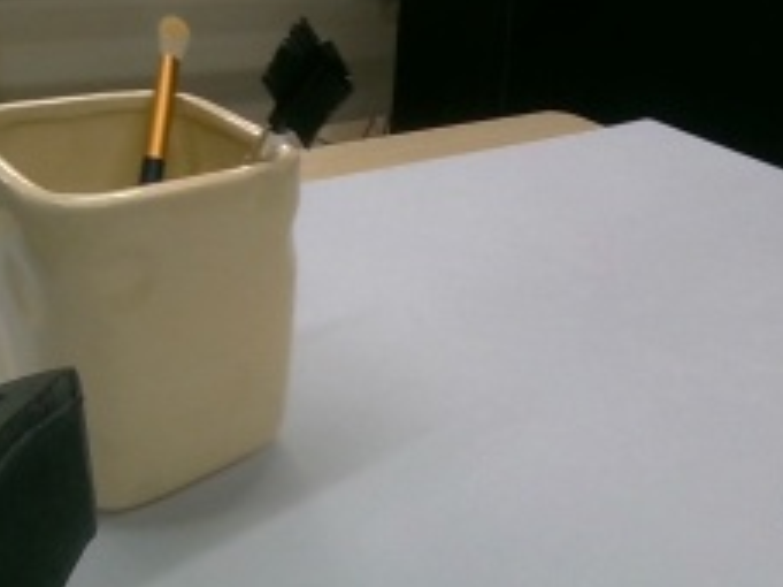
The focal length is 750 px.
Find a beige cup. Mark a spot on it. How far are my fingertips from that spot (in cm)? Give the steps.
Where the fingertips would meet: pixel (434, 394), depth ≈ 11.4 cm
Beige cup: pixel (132, 277), depth ≈ 19.3 cm
Forward = object depth - fingertip depth = 19.3 - 11.4 = 7.9 cm
Right of the fingertips ≈ -7.1 cm
Down from the fingertips ≈ -2.5 cm
Distance = √(forward² + right² + down²) = √(7.9² + (-7.1)² + (-2.5)²) = 10.9 cm
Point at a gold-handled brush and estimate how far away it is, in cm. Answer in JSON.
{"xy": [174, 32], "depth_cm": 25.2}
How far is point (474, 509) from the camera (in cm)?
26.0
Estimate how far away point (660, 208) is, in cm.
51.1
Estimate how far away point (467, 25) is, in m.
1.450
